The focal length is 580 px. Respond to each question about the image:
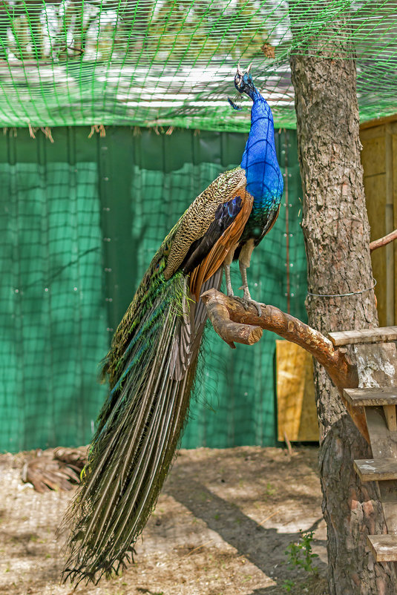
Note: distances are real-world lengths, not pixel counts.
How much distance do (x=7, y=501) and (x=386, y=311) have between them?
3289 mm

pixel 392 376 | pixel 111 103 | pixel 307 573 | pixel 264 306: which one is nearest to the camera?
pixel 392 376

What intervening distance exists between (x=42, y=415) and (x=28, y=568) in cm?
180

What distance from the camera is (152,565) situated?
365cm

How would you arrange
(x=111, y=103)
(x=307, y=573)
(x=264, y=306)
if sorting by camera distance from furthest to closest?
(x=111, y=103) > (x=307, y=573) > (x=264, y=306)

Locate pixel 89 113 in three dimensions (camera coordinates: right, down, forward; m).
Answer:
(-0.89, -1.50, 4.73)

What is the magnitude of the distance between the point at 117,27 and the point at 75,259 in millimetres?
2541

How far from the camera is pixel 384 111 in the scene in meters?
4.98

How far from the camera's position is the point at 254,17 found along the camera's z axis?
2.96 metres

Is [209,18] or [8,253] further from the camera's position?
[8,253]

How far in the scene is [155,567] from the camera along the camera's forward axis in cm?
364

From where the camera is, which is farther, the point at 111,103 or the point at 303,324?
the point at 111,103

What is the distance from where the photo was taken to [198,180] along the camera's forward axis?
17.5 ft

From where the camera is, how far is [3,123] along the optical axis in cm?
493

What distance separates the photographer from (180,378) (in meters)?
2.88

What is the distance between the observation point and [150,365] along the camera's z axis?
116 inches

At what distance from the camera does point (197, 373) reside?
3172 millimetres

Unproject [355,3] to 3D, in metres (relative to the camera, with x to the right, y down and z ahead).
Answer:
(0.78, -1.47, 2.92)

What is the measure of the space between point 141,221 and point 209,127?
1.04m

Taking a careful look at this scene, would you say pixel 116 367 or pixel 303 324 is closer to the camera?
pixel 303 324

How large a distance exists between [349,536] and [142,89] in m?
3.26

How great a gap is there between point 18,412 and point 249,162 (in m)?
3.47

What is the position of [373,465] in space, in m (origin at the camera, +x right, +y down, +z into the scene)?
(0.58, 0.56, 1.94)
